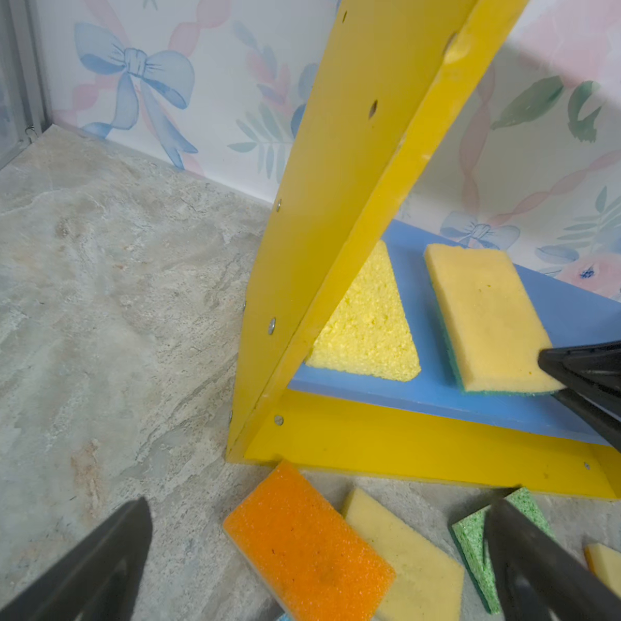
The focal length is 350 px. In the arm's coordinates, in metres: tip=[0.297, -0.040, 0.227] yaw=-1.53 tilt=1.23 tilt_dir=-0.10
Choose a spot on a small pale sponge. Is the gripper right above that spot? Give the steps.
Small pale sponge: pixel (364, 343)
Going straight down, the gripper lands at: (195, 606)
Offset right in the picture ≈ 0.056 m
Offset up in the picture ≈ 0.112 m
Picture right, in the arm's axes = (cos(yaw), sin(yaw)) = (cos(-1.53), sin(-1.53)) = (0.041, -0.999)
Picture up, in the arm's axes = (-sin(yaw), cos(yaw)) = (0.999, 0.041)
Move = offset right * picture right + offset up * picture up = 0.056 * (0.041, -0.999) + 0.112 * (0.999, 0.041) = (0.114, -0.051) m
New position = tip + move = (0.297, -0.040) + (0.114, -0.051) = (0.411, -0.091) m
Distance to move = sqrt(0.114^2 + (-0.051)^2) = 0.125 m
Lined up (within 0.02 m)? 0.125 >= 0.02, so no
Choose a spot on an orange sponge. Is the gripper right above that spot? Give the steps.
Orange sponge: pixel (329, 578)
Going straight down, the gripper lands at: (195, 606)
Offset right in the picture ≈ 0.086 m
Offset up in the picture ≈ 0.015 m
Picture right, in the arm's axes = (cos(yaw), sin(yaw)) = (cos(-1.53), sin(-1.53)) = (0.041, -0.999)
Picture up, in the arm's axes = (-sin(yaw), cos(yaw)) = (0.999, 0.041)
Move = offset right * picture right + offset up * picture up = 0.086 * (0.041, -0.999) + 0.015 * (0.999, 0.041) = (0.019, -0.085) m
New position = tip + move = (0.297, -0.040) + (0.019, -0.085) = (0.316, -0.125) m
Distance to move = sqrt(0.019^2 + (-0.085)^2) = 0.087 m
Lined up (within 0.02 m)? 0.087 >= 0.02, so no
